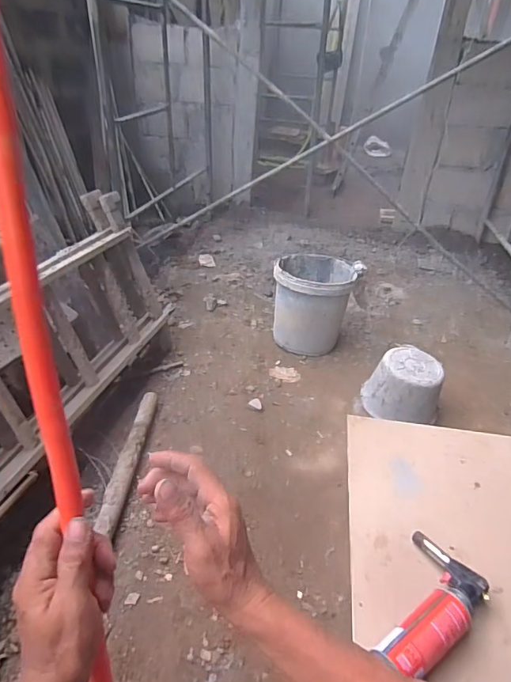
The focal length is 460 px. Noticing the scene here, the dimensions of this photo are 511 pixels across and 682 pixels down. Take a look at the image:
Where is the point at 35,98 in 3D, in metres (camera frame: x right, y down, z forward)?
(-1.134, -1.242, 2.367)

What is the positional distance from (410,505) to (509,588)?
204 millimetres

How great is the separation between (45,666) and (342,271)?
165.4cm

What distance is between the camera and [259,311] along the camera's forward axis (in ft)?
6.783

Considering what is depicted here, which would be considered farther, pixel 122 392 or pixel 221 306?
pixel 221 306

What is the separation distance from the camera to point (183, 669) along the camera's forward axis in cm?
86.2

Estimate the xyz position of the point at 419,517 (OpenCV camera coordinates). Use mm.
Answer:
(321, 347, 900)

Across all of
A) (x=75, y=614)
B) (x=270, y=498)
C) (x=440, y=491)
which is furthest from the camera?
(x=270, y=498)

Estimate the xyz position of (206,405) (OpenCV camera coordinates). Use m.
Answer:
(-0.163, 0.213, 1.493)

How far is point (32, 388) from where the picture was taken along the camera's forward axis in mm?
337

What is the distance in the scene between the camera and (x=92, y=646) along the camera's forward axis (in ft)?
1.148

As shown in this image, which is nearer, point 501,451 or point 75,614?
point 75,614

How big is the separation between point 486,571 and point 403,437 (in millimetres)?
311

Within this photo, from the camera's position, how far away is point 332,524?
3.774ft

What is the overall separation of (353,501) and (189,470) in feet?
2.026

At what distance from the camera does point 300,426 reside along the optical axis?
4.696 feet

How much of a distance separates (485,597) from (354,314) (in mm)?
1403

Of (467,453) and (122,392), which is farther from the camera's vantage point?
(122,392)

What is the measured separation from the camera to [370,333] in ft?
6.320

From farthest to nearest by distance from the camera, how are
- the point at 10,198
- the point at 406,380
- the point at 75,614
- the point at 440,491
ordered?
1. the point at 406,380
2. the point at 440,491
3. the point at 75,614
4. the point at 10,198

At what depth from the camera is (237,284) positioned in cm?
228.4

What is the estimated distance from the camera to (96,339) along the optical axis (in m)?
1.688

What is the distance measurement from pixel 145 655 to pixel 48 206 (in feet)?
6.198
